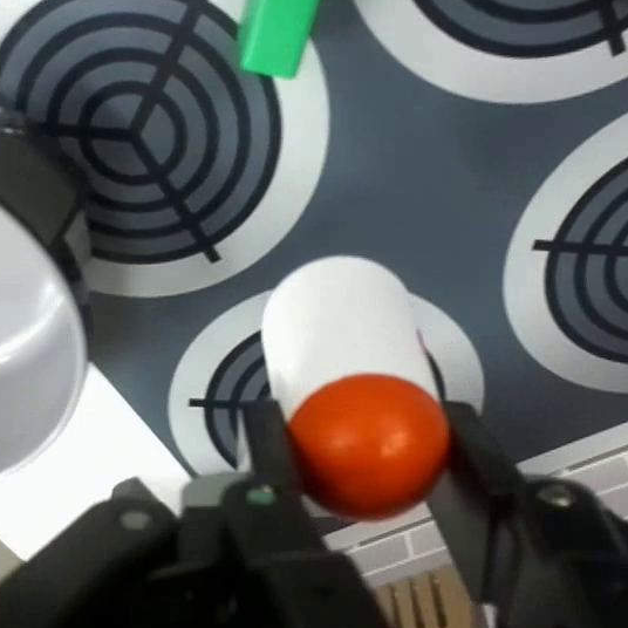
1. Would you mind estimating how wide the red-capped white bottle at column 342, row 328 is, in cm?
approximately 3 centimetres
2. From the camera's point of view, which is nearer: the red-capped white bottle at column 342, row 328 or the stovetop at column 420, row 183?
the red-capped white bottle
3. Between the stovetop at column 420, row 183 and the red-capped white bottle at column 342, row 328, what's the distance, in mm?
approximately 116 millimetres
